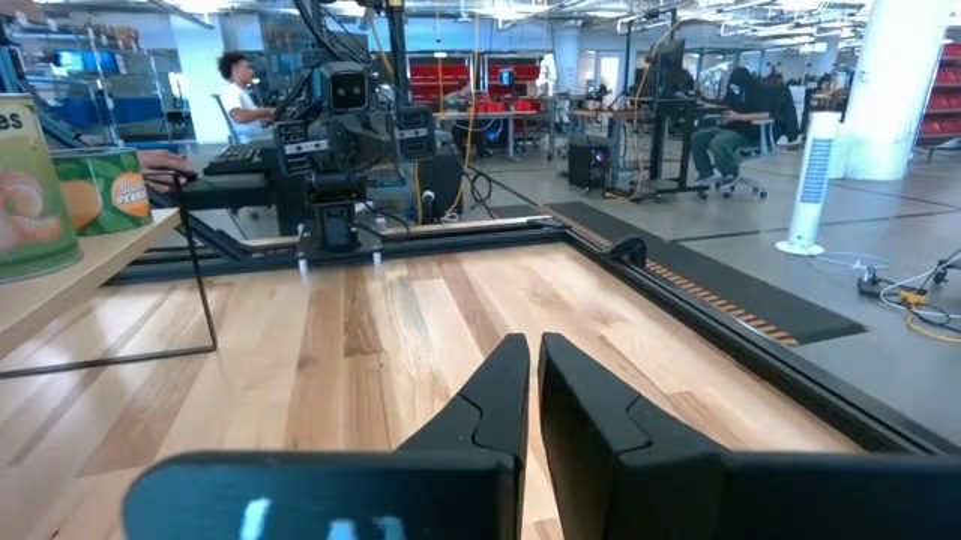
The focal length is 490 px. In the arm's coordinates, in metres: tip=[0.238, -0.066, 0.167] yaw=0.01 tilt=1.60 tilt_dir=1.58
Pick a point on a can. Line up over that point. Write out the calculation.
Can: at (38, 237)
Spot straight below the gripper: below the picture
Gap right in the picture ≈ -0.271 m
Gap up in the picture ≈ 0.174 m
Picture right, in the arm's axes = (cos(yaw), sin(yaw)) = (cos(0.01), sin(0.01)) = (1.000, 0.010)
Picture up, in the arm's axes = (-sin(yaw), cos(yaw)) = (-0.010, 1.000)
Move = gap right * picture right + gap up * picture up = -0.271 * (1.000, 0.010) + 0.174 * (-0.010, 1.000) = (-0.273, 0.171) m
Target = tip + move = (0.238, -0.066) + (-0.273, 0.171) = (-0.035, 0.105) m
Distance to move = sqrt((-0.273)^2 + 0.171^2) = 0.322 m
Lined up before moving (within 0.02 m)? 0.322 >= 0.02, so no
